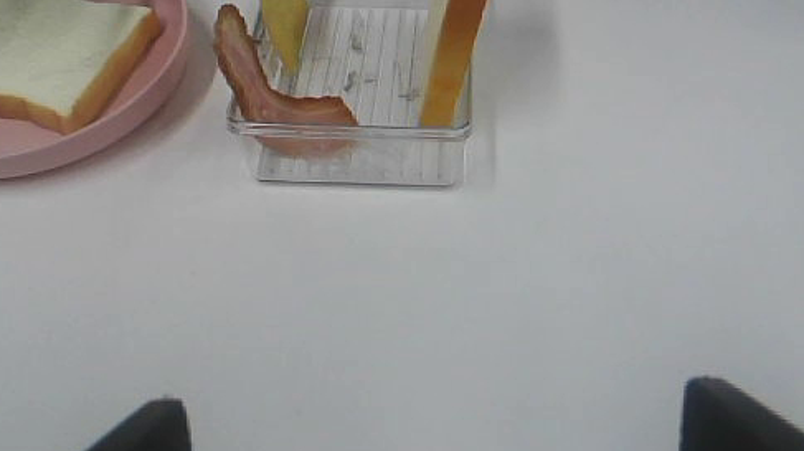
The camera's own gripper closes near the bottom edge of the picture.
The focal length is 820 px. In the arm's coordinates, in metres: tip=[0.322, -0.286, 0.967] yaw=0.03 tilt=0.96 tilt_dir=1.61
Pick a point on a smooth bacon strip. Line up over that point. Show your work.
Smooth bacon strip: pixel (261, 103)
Spot straight below the gripper: below the image
Offset right in the image ≈ -0.084 m
Offset up in the image ≈ 0.269 m
Image right, in the arm's axes = (cos(yaw), sin(yaw)) = (cos(0.03), sin(0.03)) = (1.000, 0.030)
Image up, in the arm's axes = (-sin(yaw), cos(yaw)) = (-0.030, 1.000)
Move = offset right × image right + offset up × image up = -0.084 × (1.000, 0.030) + 0.269 × (-0.030, 1.000) = (-0.092, 0.266) m
Target = tip + move = (0.322, -0.286) + (-0.092, 0.266) = (0.230, -0.020) m
Distance to move = √((-0.092)² + 0.266²) = 0.281 m
Lined up before the move (within 0.02 m)? 0.281 ≥ 0.02, so no
